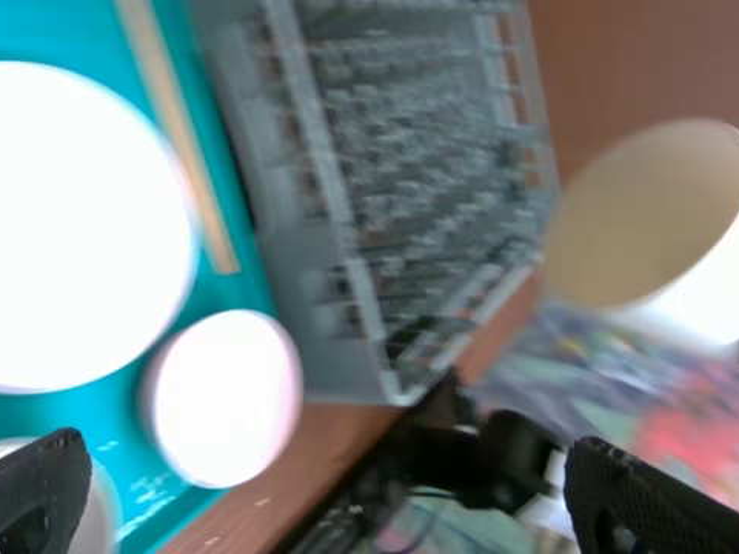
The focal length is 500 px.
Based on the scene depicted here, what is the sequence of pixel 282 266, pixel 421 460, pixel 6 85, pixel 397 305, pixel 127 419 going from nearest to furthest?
pixel 6 85 < pixel 127 419 < pixel 282 266 < pixel 421 460 < pixel 397 305

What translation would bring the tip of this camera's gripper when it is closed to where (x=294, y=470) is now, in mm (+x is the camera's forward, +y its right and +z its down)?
(350, -59, 140)

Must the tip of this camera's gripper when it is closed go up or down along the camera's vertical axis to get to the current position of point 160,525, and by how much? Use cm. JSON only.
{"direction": "down", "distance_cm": 13.8}

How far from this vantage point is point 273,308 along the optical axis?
42.9 centimetres

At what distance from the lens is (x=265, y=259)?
417mm

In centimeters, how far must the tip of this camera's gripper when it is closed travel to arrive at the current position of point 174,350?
25.1

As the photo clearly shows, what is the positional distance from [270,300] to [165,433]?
0.147 meters

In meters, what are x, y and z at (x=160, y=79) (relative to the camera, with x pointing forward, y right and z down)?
(0.357, -0.154, -0.146)

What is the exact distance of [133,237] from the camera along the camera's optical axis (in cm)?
33.3

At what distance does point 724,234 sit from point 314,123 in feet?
0.821

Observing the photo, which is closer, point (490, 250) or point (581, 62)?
point (490, 250)

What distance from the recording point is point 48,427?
285mm

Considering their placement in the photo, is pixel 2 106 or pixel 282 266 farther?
pixel 282 266

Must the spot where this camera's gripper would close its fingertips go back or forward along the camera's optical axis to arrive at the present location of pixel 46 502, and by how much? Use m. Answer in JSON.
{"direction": "back", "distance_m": 0.018}

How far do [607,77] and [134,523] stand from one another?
87.4 centimetres

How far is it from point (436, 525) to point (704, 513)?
547 millimetres

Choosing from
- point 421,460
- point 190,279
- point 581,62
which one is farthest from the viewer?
point 581,62

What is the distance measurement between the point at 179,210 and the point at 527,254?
0.485 m

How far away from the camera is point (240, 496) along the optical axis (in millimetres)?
396

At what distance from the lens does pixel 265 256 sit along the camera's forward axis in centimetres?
41.5

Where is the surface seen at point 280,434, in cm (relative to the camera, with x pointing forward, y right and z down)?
(37.6, -6.8, 12.0)

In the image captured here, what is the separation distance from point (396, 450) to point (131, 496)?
0.277 metres

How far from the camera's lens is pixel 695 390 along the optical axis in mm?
913

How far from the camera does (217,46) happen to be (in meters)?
0.363

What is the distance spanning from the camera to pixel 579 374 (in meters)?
1.025

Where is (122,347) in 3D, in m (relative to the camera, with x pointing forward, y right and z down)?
(0.312, -0.161, 0.046)

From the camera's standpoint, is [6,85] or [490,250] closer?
[6,85]
